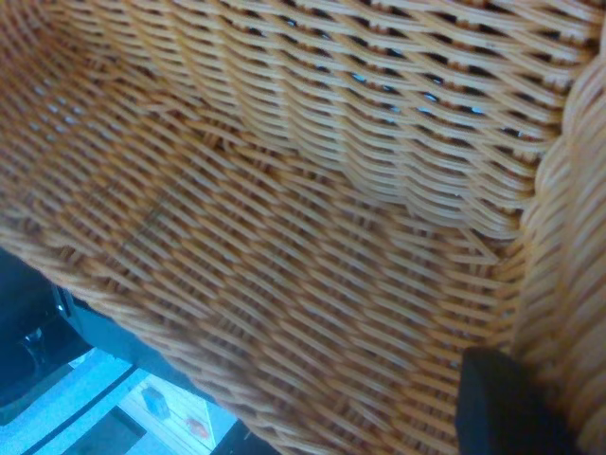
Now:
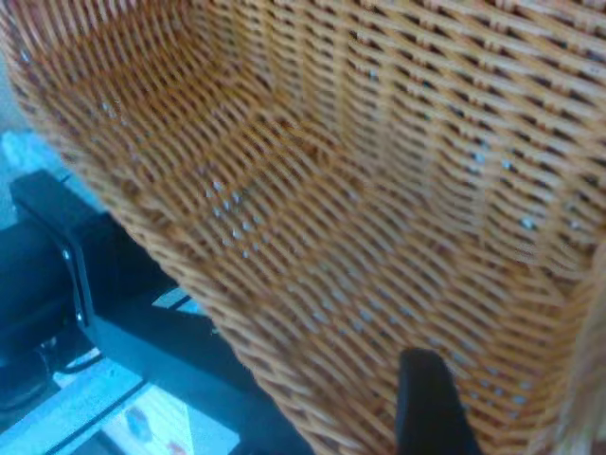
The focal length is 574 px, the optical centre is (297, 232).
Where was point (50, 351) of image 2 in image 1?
[36, 343]
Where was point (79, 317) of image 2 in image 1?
[59, 307]
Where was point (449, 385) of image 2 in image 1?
on the gripper
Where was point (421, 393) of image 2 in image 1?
on the gripper
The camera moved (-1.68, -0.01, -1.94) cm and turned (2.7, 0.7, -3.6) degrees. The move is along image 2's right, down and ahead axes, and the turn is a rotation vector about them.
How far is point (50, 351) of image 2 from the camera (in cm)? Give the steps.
In image 1: (36, 343)
Lens distortion: small
Without the rotation = (36, 343) rotated by (-2.7, -0.7, 3.6) degrees = (17, 355)
Shift in x = 17 - 50 = -33 px
Pixels from centre = 17 - 297 = -280 px
Depth = (focal length * move right - pixels from centre * move ahead) / shift = (574 * (-1.68) - (-280) * (-1.94)) / (-33) = (-964.32 - 543.2) / (-33) = -1507.52 / (-33) = 45.7 cm
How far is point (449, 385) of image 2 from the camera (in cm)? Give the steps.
In image 1: it moves with the camera, so can't triangulate
Depth by eye ≈ 10.5 cm
